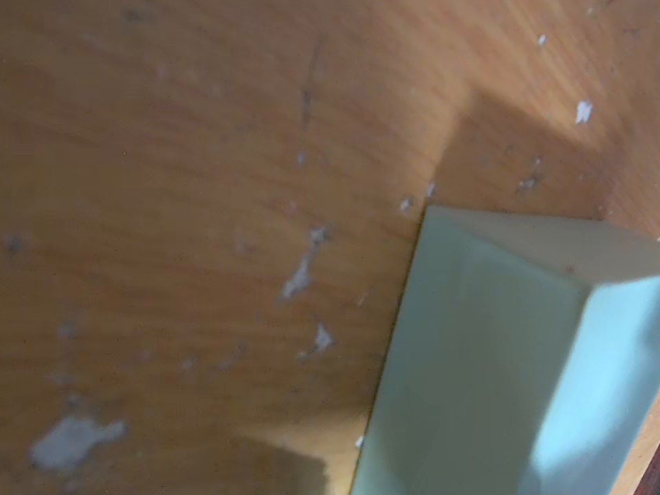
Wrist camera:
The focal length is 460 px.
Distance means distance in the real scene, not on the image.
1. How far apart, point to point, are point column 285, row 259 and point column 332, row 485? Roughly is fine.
around 56 mm
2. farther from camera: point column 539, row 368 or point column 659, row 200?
point column 659, row 200
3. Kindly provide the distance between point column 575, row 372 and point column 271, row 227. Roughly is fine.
around 52 mm
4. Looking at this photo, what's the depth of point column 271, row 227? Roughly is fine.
around 68 mm
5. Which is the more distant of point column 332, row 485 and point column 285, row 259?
point column 332, row 485
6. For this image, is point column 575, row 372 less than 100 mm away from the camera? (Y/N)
Y
